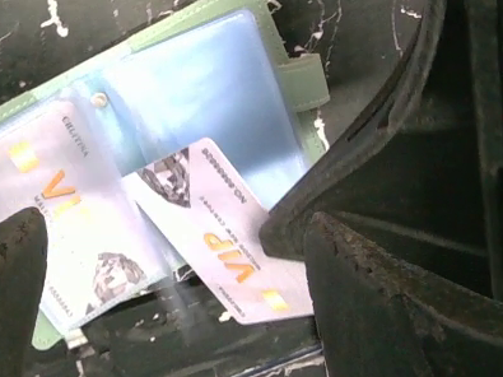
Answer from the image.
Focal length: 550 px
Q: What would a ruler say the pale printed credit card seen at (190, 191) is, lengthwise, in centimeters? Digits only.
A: 8.2
